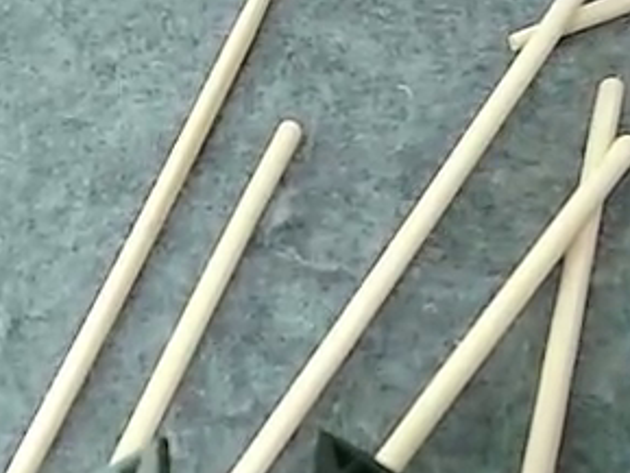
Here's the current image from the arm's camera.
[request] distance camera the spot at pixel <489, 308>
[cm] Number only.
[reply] 20.7
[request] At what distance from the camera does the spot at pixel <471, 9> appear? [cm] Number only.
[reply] 25.1
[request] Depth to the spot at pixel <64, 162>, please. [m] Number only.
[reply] 0.242
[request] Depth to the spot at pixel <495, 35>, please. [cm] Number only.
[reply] 24.6
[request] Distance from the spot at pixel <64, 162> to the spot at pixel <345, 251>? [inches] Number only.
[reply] 3.0
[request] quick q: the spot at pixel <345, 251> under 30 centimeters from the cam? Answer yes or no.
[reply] Yes
